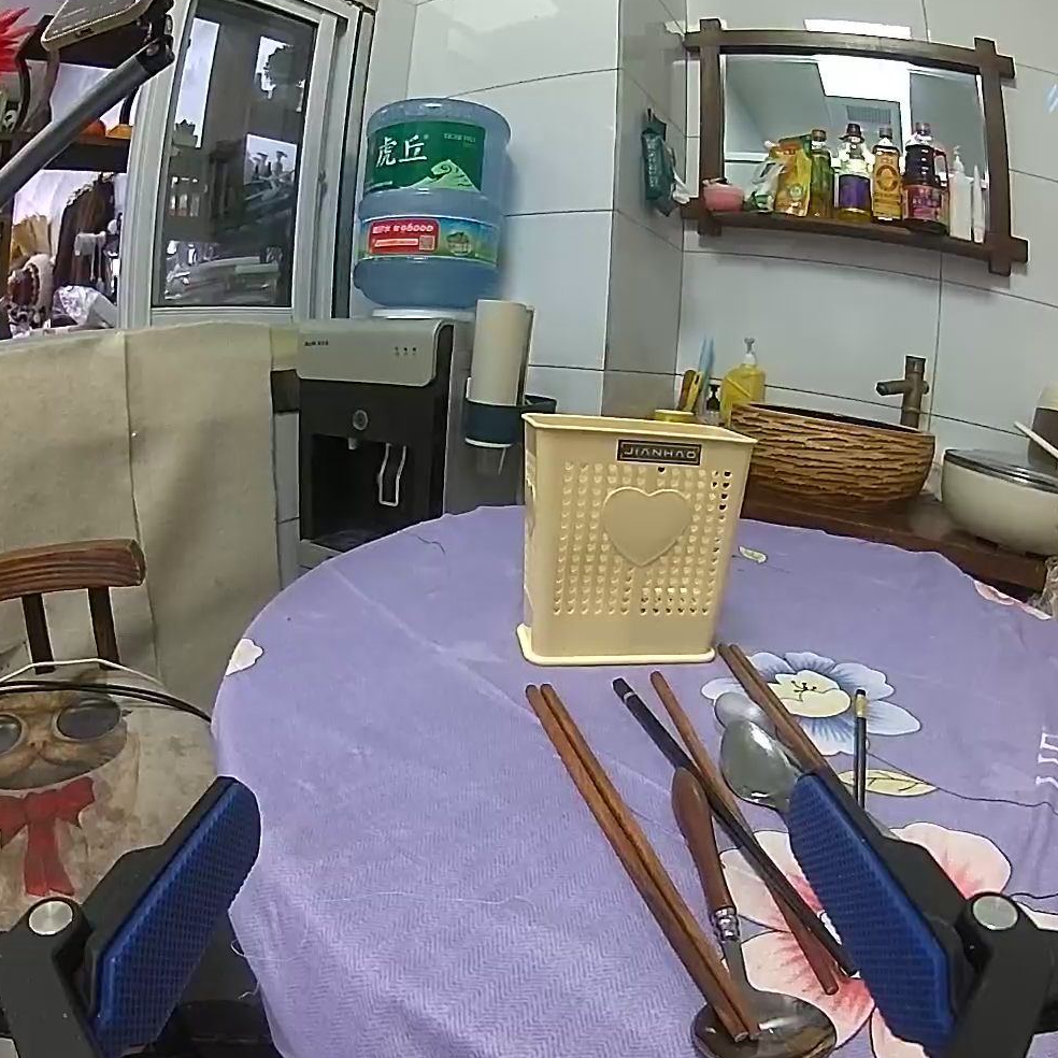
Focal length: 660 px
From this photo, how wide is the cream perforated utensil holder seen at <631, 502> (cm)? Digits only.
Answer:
13.4
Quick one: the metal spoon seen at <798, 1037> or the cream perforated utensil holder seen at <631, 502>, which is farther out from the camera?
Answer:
cream perforated utensil holder
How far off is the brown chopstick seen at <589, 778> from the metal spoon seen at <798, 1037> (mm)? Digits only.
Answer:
162
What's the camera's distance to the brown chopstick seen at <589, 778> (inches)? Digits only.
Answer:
12.1
